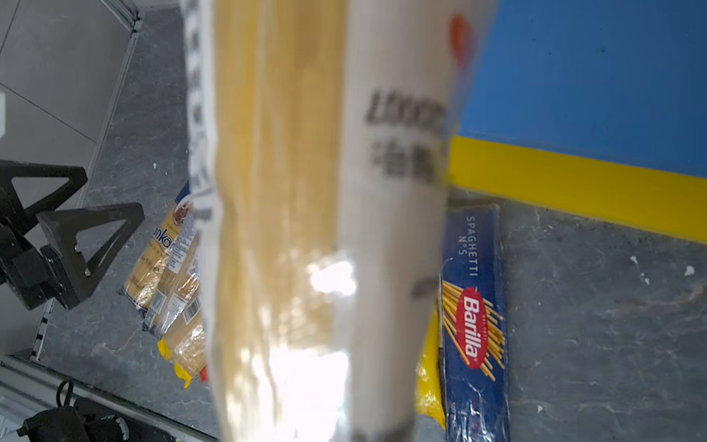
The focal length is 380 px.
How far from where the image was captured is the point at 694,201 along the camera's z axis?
1.519 feet

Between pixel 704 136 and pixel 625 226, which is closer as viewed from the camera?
pixel 704 136

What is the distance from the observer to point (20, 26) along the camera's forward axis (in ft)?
2.052

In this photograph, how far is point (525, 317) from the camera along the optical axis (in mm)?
471

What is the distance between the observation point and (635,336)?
445mm

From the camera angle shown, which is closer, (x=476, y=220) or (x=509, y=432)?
(x=509, y=432)

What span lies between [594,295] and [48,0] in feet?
3.241

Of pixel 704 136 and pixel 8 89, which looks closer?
pixel 704 136

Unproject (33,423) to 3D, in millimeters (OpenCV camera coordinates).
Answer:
(-401, 237, 412)

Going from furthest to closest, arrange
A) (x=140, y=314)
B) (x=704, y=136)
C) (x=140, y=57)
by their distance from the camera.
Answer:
(x=140, y=57)
(x=140, y=314)
(x=704, y=136)

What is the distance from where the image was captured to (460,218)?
1.600ft

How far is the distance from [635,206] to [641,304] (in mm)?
102

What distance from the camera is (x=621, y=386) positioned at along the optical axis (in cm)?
43.4

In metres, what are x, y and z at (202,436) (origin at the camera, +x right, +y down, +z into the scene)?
(-0.221, 0.294, 0.513)

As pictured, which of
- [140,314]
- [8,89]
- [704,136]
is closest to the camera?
[704,136]

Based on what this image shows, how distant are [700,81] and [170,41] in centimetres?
79.5

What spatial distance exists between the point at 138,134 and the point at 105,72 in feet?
0.719

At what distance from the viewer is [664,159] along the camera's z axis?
1.161 feet

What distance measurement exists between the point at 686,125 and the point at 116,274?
2.489 feet

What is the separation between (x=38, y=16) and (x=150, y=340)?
1.973ft

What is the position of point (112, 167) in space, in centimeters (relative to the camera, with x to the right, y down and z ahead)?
(-47.3, -9.8, 69.5)

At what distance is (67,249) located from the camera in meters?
0.237

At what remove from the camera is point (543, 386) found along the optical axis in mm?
448
